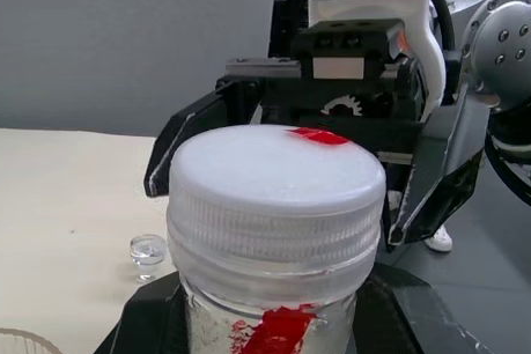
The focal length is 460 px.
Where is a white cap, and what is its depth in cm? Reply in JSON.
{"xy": [275, 209], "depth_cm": 6.3}
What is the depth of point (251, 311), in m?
0.071
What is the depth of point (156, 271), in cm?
35.8
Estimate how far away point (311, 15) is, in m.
0.174
